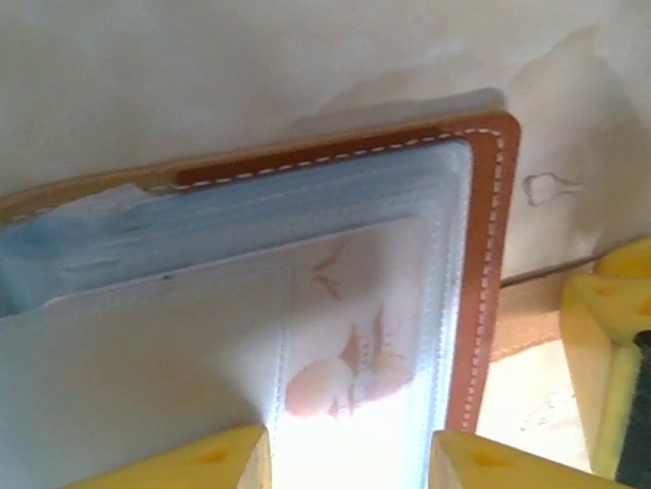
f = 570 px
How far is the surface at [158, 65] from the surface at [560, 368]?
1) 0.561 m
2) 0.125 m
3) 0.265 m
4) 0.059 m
2
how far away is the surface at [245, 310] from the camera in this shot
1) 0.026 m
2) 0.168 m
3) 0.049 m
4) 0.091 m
4
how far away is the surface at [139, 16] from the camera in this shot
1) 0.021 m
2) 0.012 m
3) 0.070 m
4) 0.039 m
3
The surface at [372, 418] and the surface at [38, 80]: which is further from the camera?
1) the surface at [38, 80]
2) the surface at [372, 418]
2
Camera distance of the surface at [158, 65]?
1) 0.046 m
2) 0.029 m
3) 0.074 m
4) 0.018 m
3
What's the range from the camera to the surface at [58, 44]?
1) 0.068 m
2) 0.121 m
1
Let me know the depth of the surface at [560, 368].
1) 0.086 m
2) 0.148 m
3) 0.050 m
2
